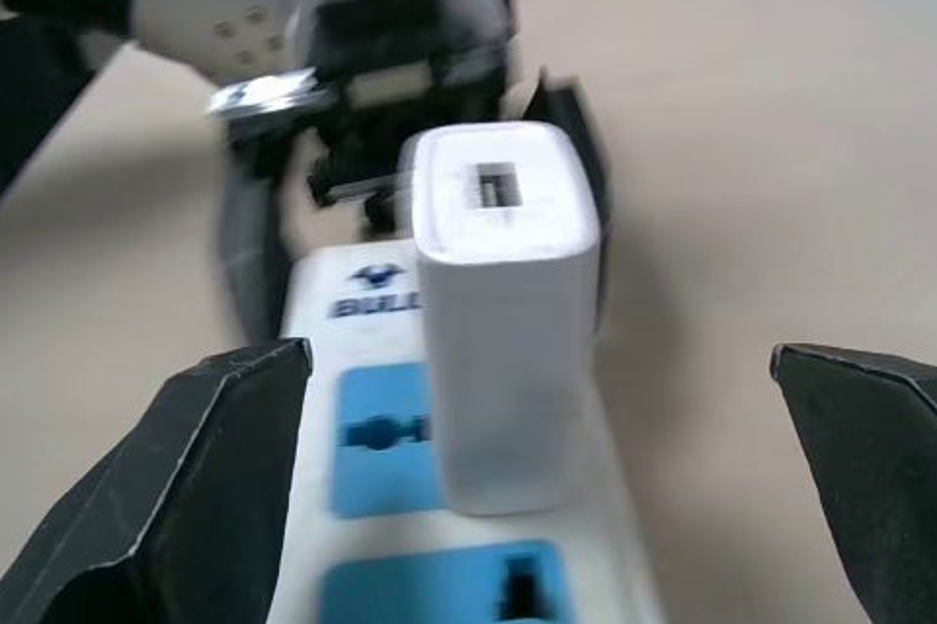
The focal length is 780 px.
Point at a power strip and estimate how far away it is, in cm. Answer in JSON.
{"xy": [451, 558], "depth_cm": 11.0}
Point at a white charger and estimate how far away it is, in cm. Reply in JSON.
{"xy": [504, 316], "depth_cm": 9.9}
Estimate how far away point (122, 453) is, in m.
0.066
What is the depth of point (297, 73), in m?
0.187
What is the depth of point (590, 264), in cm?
9.8
